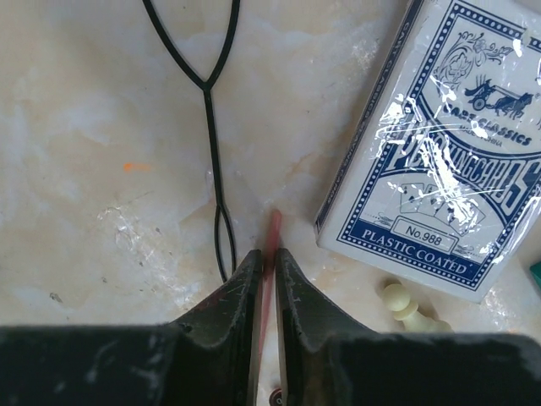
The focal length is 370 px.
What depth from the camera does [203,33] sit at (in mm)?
123

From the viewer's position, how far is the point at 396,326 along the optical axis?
16.0cm

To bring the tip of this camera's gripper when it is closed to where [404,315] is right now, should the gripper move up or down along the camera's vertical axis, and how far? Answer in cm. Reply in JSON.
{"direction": "down", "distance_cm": 2.4}

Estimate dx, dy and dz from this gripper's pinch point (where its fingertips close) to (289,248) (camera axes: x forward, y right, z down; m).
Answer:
(0.001, 0.008, -0.003)

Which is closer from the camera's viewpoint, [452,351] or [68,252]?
[452,351]

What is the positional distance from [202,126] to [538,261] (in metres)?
0.14

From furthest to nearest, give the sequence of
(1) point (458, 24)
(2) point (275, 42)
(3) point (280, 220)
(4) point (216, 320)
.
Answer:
(3) point (280, 220)
(2) point (275, 42)
(1) point (458, 24)
(4) point (216, 320)

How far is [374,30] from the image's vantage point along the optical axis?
0.394 feet

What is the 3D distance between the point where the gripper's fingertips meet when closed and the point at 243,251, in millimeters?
11

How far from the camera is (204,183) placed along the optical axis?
0.465 feet

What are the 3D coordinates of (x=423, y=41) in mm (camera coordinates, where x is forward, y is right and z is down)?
(103, 44, -46)

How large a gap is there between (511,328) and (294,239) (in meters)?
0.11

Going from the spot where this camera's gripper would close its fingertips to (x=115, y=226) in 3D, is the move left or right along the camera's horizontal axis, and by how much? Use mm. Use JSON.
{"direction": "left", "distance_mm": 63}

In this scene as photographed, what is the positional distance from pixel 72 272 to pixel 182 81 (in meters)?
0.10

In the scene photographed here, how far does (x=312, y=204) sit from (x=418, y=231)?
4.0 cm

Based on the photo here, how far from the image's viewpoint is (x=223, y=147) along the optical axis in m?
0.14

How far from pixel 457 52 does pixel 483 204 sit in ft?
0.16

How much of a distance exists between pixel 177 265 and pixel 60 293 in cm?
5.6

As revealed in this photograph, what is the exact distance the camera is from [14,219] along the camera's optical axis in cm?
15.1

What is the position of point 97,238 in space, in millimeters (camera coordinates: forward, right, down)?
(152, -72, 15)

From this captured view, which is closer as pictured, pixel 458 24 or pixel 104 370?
pixel 104 370

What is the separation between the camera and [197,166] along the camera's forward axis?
13.9 cm

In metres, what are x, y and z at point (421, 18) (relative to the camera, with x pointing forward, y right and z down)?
(0.102, 0.043, -0.052)

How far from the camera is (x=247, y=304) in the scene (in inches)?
3.54

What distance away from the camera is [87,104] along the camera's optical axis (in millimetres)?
133

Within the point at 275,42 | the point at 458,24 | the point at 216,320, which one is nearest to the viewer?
the point at 216,320

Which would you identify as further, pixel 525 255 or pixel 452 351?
pixel 525 255
